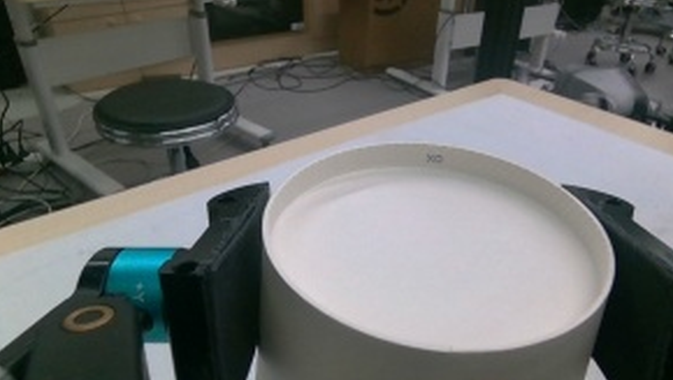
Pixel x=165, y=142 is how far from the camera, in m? 1.100
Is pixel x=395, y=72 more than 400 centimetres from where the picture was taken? no
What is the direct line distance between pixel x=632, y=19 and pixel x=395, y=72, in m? 2.036
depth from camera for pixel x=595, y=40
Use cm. 307.4
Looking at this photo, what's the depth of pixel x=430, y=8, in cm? 256.5
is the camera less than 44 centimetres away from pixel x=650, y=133 no
